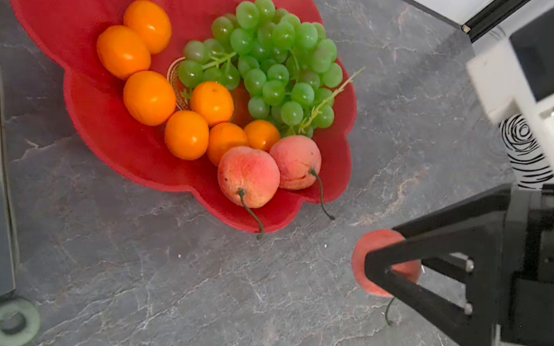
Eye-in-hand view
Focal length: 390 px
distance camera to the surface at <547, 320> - 15 centimetres.
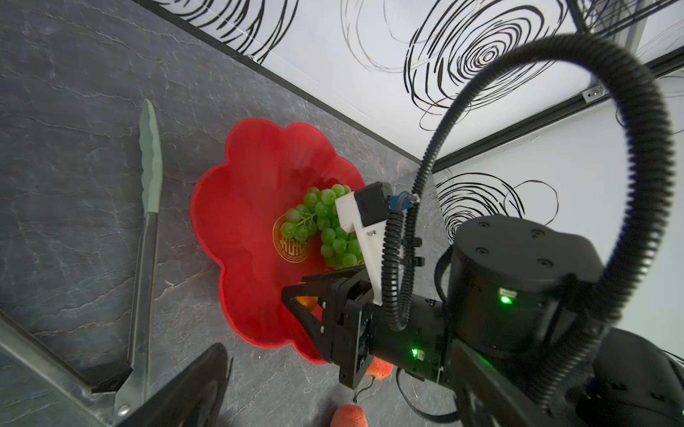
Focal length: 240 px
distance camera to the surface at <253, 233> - 27 centimetres.
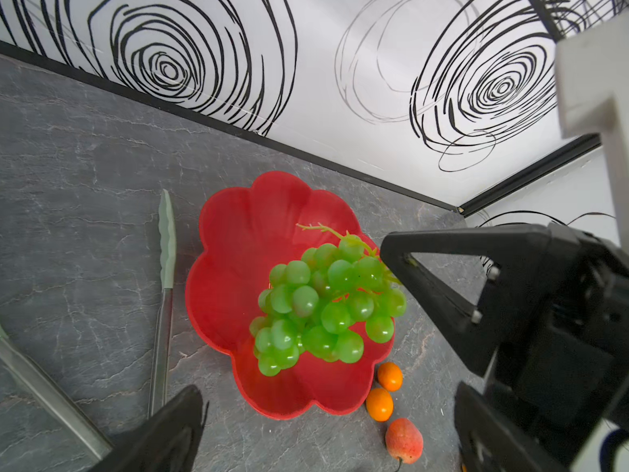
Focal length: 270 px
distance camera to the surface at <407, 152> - 55 centimetres.
